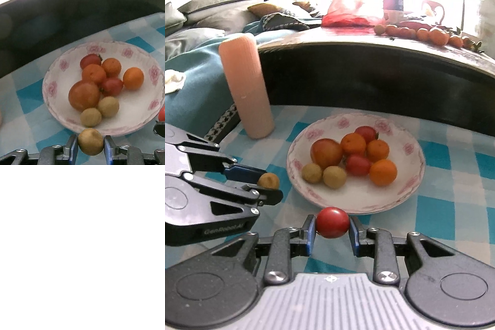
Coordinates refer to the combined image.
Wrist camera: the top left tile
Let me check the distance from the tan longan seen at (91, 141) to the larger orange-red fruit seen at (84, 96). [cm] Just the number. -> 7.6
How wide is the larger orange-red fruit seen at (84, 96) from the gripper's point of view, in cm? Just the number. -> 4.1
